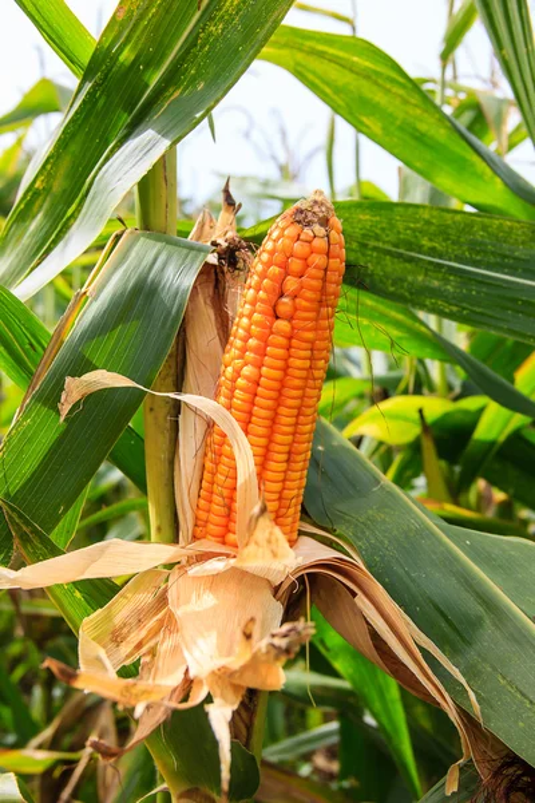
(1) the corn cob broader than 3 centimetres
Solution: yes
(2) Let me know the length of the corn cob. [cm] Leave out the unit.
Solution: 17.0
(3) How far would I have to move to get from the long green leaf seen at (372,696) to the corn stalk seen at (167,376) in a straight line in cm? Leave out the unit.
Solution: 27.5
